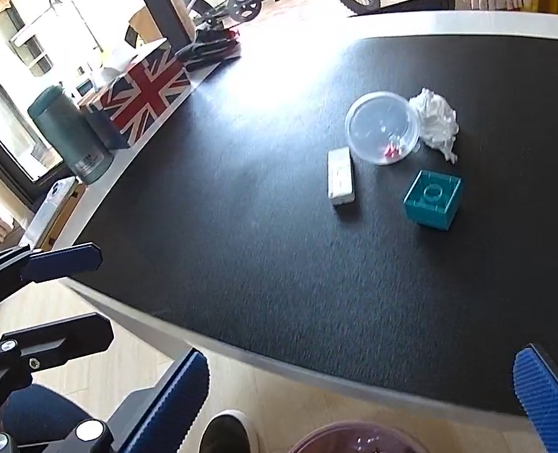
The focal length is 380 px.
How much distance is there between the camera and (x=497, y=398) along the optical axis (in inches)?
6.46

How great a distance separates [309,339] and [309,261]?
6.2 cm

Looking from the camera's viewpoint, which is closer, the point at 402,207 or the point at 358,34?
the point at 402,207

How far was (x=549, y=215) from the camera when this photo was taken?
21.5 centimetres

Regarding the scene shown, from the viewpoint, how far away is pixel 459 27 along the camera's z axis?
0.429 m

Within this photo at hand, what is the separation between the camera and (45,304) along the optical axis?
48.76 inches

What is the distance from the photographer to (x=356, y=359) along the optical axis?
8.49 inches

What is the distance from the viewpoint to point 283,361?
235 millimetres

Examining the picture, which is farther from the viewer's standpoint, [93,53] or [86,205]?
[93,53]

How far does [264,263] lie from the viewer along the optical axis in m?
0.294

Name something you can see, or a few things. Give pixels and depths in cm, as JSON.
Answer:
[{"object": "green flask", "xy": [70, 141], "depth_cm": 49.4}, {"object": "Union Jack box", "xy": [142, 89], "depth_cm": 54.7}, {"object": "bicycle", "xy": [245, 5], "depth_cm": 150.2}]

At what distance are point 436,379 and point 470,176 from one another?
0.523ft

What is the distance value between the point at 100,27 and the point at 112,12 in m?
0.155

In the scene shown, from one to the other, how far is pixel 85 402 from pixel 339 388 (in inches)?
37.75

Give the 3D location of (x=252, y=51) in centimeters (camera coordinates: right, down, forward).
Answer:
(-5.6, -29.7, 60.9)

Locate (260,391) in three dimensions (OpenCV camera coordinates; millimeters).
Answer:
(-46, 321, 705)

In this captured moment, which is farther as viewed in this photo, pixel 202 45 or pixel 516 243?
pixel 202 45

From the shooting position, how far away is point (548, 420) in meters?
0.069
